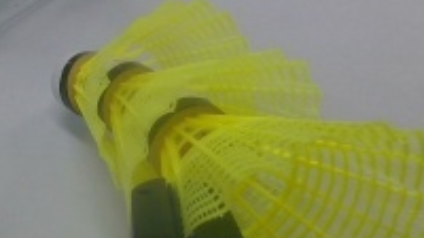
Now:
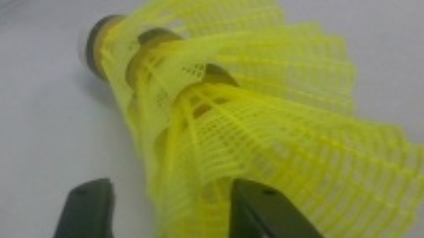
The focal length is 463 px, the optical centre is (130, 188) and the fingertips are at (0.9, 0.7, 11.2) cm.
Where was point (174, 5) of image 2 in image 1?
[143, 39]
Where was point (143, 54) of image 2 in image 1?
[115, 88]
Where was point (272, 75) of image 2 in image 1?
[242, 100]
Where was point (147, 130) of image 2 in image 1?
[123, 162]
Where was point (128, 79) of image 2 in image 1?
[100, 114]
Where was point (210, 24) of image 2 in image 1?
[179, 55]
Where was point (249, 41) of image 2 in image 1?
[217, 69]
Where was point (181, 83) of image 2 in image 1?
[154, 115]
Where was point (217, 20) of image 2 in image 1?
[185, 51]
